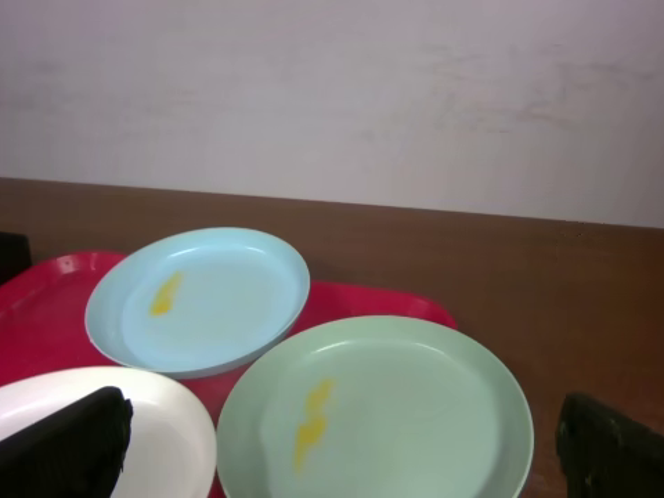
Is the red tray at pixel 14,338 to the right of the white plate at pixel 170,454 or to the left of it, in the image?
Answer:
left
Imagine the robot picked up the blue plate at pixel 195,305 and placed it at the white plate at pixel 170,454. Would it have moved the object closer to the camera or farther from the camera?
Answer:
closer
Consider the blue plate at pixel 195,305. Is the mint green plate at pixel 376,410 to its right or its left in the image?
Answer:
right
